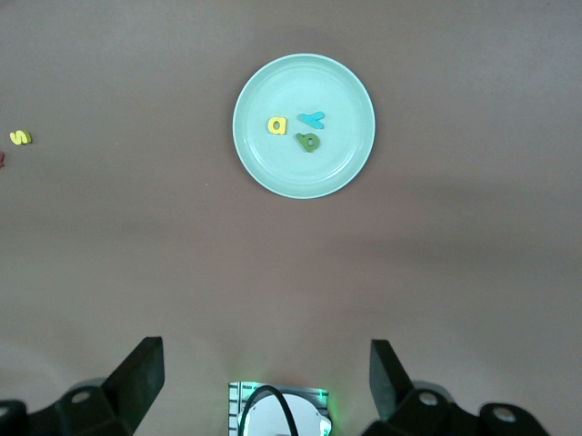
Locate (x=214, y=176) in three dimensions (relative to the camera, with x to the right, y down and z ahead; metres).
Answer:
(-0.122, -0.066, 0.544)

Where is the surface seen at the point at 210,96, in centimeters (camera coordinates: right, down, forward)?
(-11.9, -17.6, 50.4)

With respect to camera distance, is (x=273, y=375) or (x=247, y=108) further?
(x=273, y=375)

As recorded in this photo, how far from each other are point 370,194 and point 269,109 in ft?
0.65

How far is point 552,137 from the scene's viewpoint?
0.50 m

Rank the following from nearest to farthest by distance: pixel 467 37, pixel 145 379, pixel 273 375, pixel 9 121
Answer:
1. pixel 145 379
2. pixel 467 37
3. pixel 9 121
4. pixel 273 375

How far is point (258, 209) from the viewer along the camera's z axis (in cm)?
55.9

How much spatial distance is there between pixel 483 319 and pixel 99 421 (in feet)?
2.13

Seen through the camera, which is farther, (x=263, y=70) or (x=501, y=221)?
(x=501, y=221)

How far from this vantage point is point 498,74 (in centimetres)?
47.7

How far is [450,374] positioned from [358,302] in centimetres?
23.5

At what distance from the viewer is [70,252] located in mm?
602

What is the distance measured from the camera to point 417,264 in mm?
578

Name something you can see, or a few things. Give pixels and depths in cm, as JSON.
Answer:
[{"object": "green plate", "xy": [264, 173], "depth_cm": 52.7}]

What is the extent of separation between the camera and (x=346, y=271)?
0.59m

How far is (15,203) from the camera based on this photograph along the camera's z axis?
1.882ft

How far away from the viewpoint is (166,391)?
0.70 meters

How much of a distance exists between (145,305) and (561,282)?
2.342 feet
